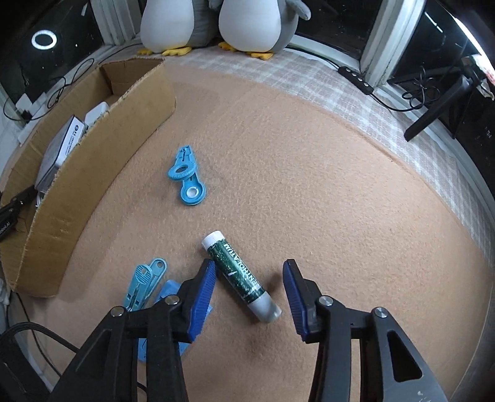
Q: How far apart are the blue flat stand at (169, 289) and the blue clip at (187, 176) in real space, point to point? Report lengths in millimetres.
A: 78 millimetres
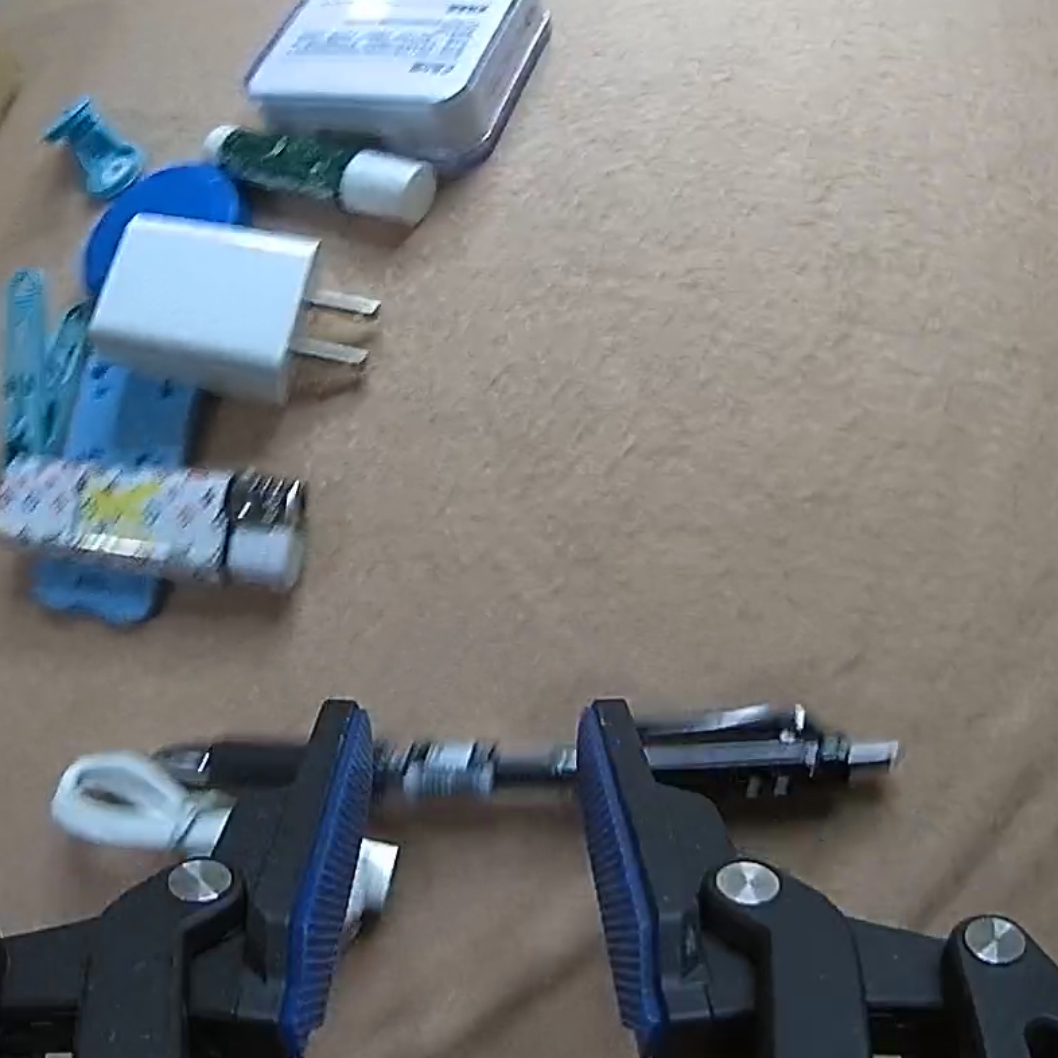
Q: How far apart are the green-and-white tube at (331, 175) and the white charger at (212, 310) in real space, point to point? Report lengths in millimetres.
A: 51 millimetres
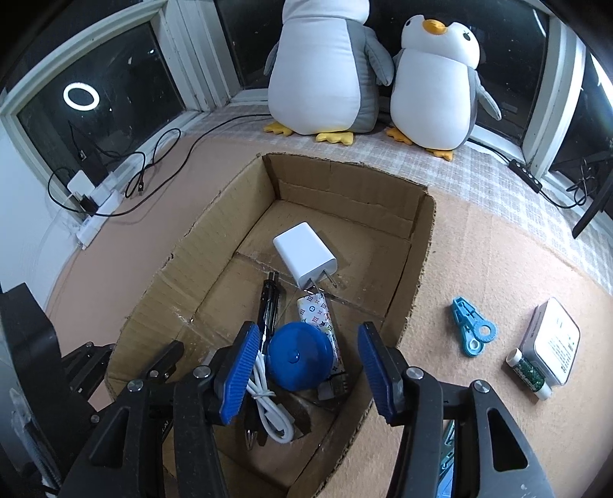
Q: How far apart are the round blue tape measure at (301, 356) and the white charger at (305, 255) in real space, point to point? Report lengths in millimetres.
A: 77 millimetres
